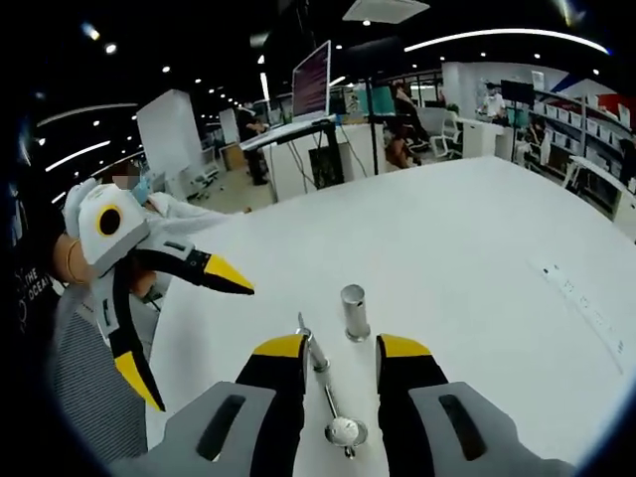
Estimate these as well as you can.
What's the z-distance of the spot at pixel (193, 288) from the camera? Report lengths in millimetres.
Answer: ~294 millimetres
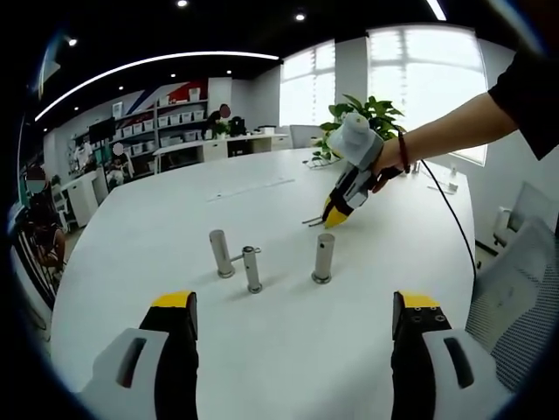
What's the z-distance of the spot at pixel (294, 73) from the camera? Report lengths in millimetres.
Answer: ~3447 millimetres
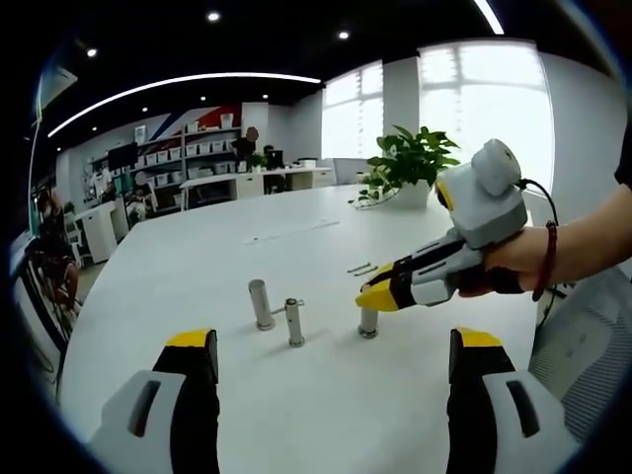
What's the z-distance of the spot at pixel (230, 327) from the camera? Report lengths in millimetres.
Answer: ~235 millimetres
